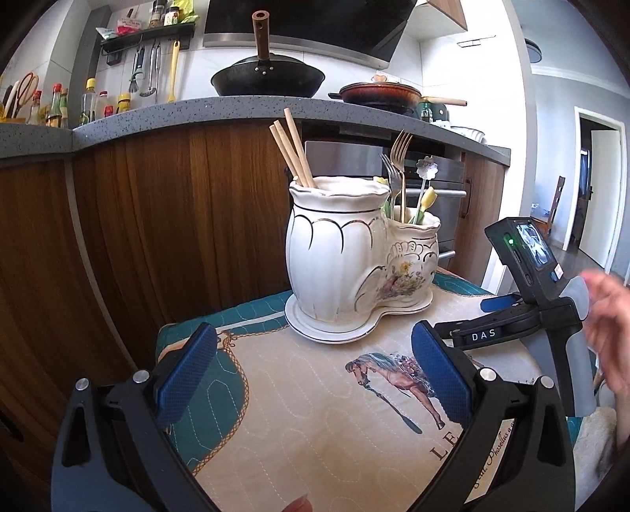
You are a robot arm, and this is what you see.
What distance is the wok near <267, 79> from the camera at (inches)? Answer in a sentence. The range from the camera to the wok near <267, 79> is 19.8 inches.
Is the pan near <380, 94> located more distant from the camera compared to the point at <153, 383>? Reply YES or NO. YES.
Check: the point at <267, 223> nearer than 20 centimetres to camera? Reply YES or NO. NO.
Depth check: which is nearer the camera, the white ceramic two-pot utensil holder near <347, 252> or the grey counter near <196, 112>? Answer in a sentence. Between the white ceramic two-pot utensil holder near <347, 252> and the grey counter near <196, 112>, the one that comes first in depth is the white ceramic two-pot utensil holder.
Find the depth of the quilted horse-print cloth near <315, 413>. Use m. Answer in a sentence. From where the picture was taken, the quilted horse-print cloth near <315, 413> is about 0.161 metres away.
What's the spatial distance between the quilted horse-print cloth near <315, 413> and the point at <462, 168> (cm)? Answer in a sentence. The quilted horse-print cloth near <315, 413> and the point at <462, 168> sit about 83.8 centimetres from each other.
